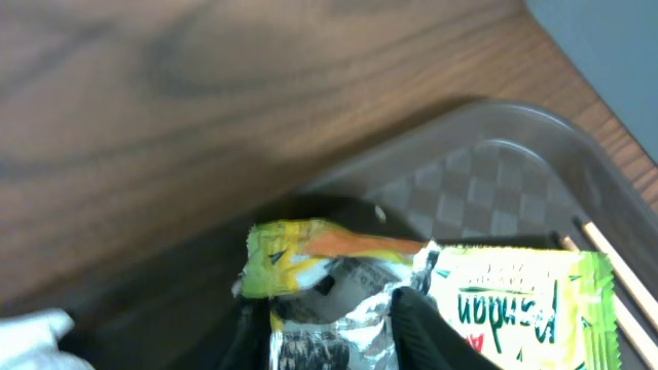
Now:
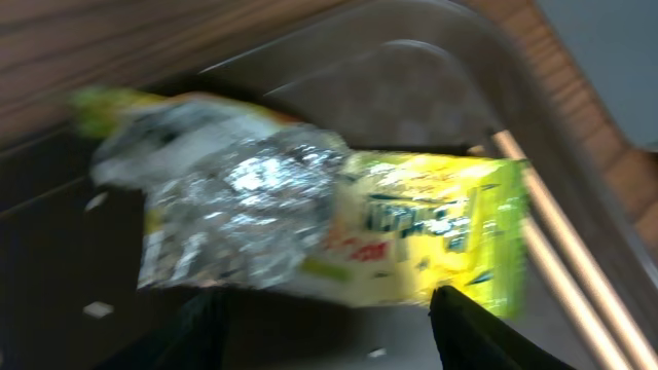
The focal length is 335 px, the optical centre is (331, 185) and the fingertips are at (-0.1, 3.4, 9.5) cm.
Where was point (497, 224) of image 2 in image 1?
[586, 315]
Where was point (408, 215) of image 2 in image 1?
[499, 306]
